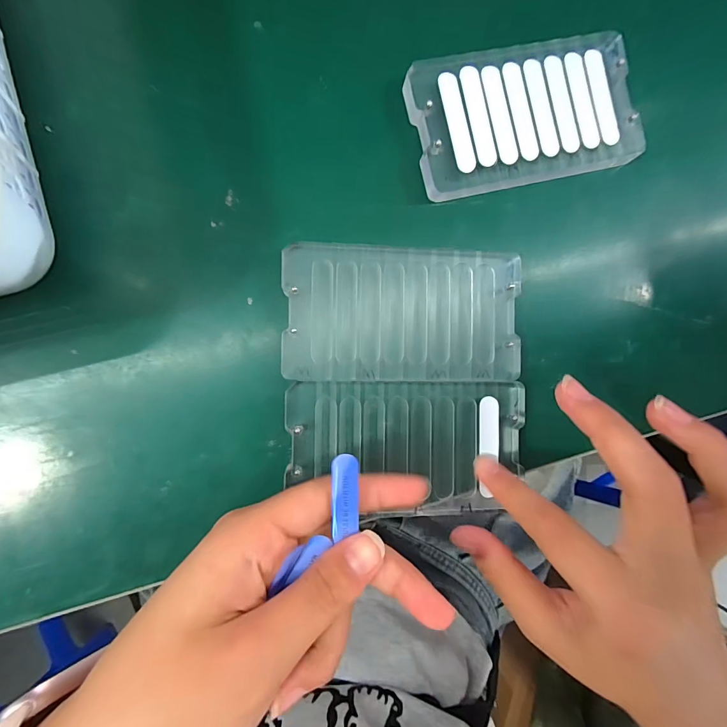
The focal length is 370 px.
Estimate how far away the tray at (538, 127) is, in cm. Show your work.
Opposite edges: (407, 118), (627, 73)
True size ≈ 12.2 cm
Size in pixels = sqrt((627 - 407)^2 + (118 - 73)^2) = 225 px
Depth = focal length * true size / size in pixels = 370 * 12.2 / 225 = 20.1 cm
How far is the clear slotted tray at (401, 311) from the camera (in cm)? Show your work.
Opposite edges: (281, 285), (521, 285)
True size ≈ 12.6 cm
Size in pixels = 521 - 281 = 240 px
Depth = focal length * true size / size in pixels = 370 * 12.6 / 240 = 19.4 cm
